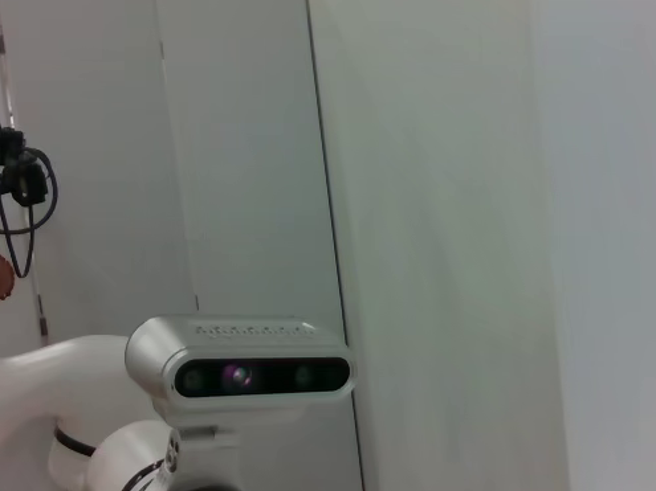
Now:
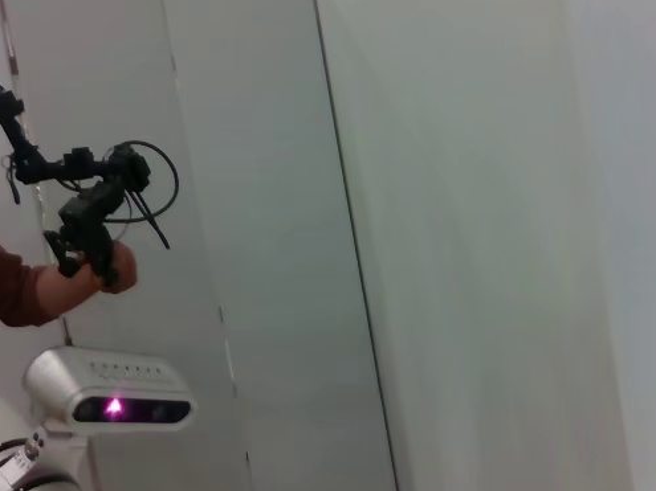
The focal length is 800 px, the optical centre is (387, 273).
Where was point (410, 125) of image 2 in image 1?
[391, 128]
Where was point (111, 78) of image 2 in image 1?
[99, 63]
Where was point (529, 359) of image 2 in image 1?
[492, 367]
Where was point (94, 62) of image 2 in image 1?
[83, 46]
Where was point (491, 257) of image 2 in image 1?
[461, 265]
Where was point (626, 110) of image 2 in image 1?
[582, 145]
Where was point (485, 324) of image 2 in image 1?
[453, 330]
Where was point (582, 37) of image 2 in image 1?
[546, 70]
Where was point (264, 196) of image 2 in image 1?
[245, 188]
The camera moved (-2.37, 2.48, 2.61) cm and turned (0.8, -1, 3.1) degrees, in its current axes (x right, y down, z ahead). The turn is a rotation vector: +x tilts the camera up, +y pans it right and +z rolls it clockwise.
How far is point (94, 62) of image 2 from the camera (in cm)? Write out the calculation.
In image 1: (83, 46)
Lens distortion: small
Corrected for the turn = (83, 46) rotated by (-0.8, 1, -3.1) degrees = (89, 76)
Parallax in y = 76 - 62 = 14 px
Pixels from centre = 76 - 273 = -197 px
Depth = (focal length * move down - pixels from centre * move ahead) / parallax = (800 * 2.48 - (-197) * 2.61) / 14 = (1984 - (-514.17)) / 14 = 2498.17 / 14 = 178.4 cm
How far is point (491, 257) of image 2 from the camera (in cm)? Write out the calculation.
In image 1: (461, 265)
Lens distortion: small
Corrected for the turn = (461, 265) rotated by (-0.8, 1, -3.1) degrees = (475, 272)
Parallax in x = 475 - 491 = -16 px
Pixels from centre = 475 - 387 = 88 px
Depth = (focal length * move right - pixels from centre * move ahead) / parallax = (800 * (-2.37) - 88 * 2.61) / (-16) = (-1896 - 229.68) / (-16) = -2125.68 / (-16) = 132.9 cm
